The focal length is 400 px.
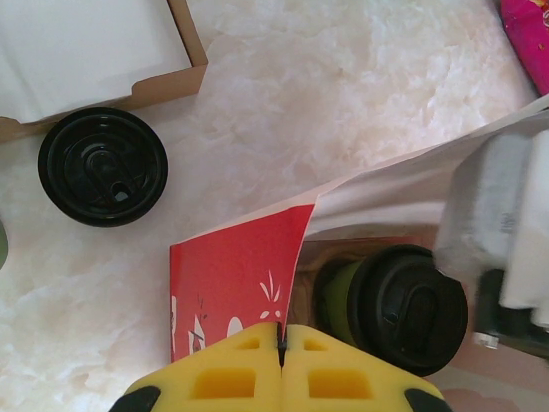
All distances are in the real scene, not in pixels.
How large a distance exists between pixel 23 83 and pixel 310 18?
276 millimetres

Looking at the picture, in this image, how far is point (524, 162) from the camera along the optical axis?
10.1 centimetres

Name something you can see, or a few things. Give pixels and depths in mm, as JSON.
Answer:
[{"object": "olive-green paper cup", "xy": [334, 294], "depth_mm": 293}, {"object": "cream marbled tabletop", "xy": [366, 79], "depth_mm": 422}, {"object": "brown cardboard box", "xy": [187, 28], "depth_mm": 325}]

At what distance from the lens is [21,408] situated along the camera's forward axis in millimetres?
287

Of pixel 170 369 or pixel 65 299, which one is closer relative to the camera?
pixel 170 369

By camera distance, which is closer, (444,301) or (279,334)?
(279,334)

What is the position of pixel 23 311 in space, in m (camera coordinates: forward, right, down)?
(0.296, -0.189, 0.079)

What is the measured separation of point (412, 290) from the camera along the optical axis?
251 mm

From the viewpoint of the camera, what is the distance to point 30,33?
0.306 meters

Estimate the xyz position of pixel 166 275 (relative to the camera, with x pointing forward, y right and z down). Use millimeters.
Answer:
(331, -90, 58)

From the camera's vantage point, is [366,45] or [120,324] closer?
[120,324]

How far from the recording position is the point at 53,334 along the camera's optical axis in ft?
0.985

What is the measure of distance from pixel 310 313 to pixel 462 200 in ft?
0.756

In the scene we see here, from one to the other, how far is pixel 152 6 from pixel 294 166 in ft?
0.621

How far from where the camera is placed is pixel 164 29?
34.0 cm

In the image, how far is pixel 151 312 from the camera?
1.062 feet

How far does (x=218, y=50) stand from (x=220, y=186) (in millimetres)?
132

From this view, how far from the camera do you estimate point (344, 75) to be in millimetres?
414
